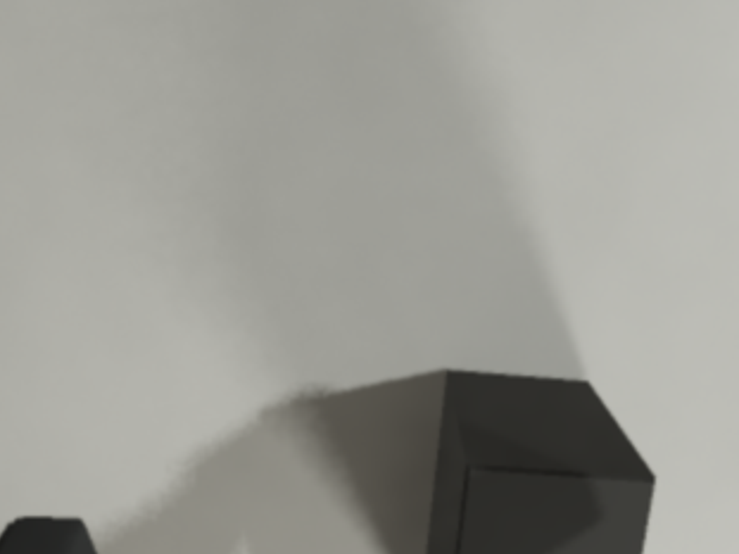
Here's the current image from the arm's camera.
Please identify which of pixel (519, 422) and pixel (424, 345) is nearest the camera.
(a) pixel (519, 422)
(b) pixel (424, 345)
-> a
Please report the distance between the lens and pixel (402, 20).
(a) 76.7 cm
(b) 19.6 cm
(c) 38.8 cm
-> b
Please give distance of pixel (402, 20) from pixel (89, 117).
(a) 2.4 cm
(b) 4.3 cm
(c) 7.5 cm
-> c
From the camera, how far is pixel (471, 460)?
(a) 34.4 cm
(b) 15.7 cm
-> b
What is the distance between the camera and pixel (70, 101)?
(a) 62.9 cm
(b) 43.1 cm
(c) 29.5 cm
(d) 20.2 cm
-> d
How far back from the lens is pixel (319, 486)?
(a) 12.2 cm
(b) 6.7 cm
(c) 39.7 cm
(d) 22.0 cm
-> d
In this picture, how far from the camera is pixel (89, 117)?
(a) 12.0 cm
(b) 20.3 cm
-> b
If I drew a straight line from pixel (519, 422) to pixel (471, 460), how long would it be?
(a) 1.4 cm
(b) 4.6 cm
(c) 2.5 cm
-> c
